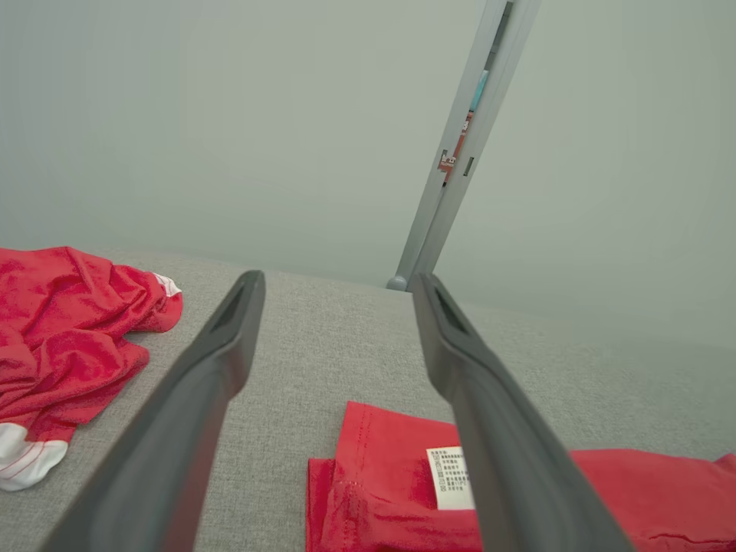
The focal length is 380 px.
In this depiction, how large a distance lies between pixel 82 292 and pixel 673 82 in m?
0.888

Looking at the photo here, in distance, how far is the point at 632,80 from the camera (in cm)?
64.1

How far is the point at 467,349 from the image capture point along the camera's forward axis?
0.084 metres

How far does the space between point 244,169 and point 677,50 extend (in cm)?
73.9

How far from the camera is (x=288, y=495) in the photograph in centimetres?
20.5

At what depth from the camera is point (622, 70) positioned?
0.632 m

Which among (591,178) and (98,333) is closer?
(98,333)

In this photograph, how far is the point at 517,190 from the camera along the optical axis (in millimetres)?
713

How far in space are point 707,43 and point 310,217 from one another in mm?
714

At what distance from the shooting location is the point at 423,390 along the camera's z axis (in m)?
0.305

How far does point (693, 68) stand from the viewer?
642mm

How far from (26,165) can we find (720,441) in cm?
99.6

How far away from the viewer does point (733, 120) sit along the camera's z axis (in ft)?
2.272

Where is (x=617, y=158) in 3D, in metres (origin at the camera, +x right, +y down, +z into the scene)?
(0.445, -0.212, 0.704)

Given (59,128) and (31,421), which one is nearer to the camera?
(31,421)

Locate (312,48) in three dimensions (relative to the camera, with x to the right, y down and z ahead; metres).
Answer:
(-0.085, -0.352, 0.556)

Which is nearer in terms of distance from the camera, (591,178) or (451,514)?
(451,514)

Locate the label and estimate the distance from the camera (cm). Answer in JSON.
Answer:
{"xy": [450, 479], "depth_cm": 21.5}
